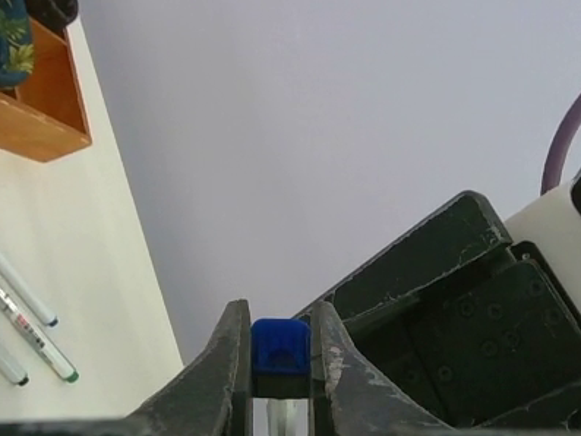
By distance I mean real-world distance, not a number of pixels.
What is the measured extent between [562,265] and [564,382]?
0.036 metres

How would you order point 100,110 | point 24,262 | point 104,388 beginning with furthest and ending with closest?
point 100,110 > point 104,388 > point 24,262

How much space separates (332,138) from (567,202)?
477mm

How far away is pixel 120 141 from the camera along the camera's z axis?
0.694 metres

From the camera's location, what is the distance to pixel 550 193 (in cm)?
18.8

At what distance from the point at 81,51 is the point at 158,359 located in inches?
13.09

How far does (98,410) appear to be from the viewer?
429 mm

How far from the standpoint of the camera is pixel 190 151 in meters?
0.680

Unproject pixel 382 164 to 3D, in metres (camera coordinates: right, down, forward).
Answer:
(0.103, -0.059, 0.639)

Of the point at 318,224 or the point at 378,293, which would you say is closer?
the point at 378,293

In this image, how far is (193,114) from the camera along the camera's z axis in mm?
681

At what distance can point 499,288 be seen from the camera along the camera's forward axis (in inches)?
7.04

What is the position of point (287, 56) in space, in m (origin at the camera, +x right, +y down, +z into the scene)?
(-0.003, -0.185, 0.664)

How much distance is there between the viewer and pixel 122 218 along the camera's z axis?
0.576 meters

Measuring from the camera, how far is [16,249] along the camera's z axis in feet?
1.321

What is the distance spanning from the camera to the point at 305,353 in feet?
0.394

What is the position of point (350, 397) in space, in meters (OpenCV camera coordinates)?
(0.009, 0.027, 0.085)

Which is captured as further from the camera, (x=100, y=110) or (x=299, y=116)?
(x=299, y=116)

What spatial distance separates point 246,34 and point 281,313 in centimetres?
32.7

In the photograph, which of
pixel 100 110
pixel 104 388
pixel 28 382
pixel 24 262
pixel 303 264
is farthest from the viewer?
pixel 303 264

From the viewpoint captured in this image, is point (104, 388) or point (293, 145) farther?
point (293, 145)

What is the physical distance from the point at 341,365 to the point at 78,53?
0.588 meters

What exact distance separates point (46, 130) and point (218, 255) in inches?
11.39
